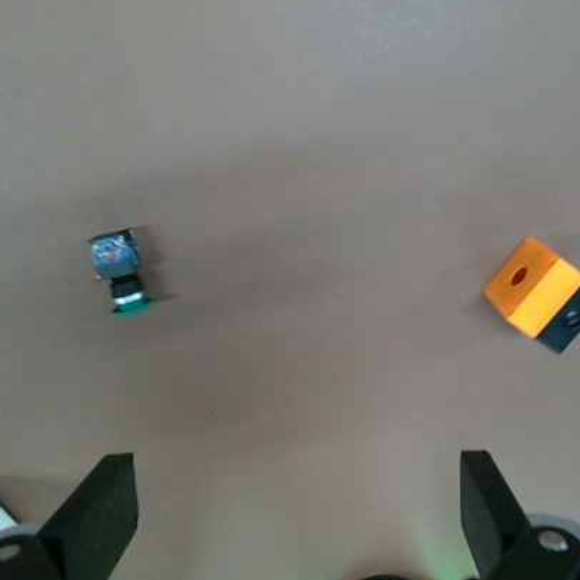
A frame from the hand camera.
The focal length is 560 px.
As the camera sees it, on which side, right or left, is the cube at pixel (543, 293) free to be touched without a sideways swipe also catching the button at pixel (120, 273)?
right
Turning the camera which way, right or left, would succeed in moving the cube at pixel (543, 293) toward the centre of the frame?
right
